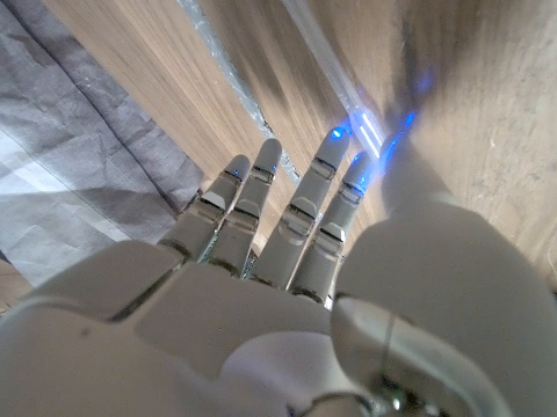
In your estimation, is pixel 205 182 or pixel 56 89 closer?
pixel 56 89

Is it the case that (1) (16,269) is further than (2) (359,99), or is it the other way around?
(1) (16,269)

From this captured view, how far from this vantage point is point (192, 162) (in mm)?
470

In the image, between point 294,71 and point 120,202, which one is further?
point 120,202

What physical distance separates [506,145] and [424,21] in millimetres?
60

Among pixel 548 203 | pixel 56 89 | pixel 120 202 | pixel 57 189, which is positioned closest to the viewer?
pixel 548 203

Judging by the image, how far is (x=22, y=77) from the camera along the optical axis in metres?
0.296

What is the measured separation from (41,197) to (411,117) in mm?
441

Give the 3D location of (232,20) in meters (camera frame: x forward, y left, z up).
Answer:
(0.145, 0.025, 0.095)

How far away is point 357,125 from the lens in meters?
0.143

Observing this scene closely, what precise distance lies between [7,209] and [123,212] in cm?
12.5

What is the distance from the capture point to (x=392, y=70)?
11.2cm

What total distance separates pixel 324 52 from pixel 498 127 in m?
0.081

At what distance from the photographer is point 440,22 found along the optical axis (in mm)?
89

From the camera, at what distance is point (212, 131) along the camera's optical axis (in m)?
0.294

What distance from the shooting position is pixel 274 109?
0.616 ft

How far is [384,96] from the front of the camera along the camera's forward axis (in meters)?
0.125

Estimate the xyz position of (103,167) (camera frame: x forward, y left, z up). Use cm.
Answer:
(38.6, 25.7, 5.6)

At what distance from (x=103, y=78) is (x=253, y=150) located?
0.243m

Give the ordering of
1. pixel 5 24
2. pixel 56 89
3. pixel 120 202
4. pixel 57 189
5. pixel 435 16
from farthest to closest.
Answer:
pixel 120 202
pixel 57 189
pixel 56 89
pixel 5 24
pixel 435 16

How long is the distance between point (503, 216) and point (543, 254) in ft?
0.112

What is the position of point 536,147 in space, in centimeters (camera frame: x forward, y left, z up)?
(10.2, -10.2, 2.2)

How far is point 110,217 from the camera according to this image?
39.5 centimetres
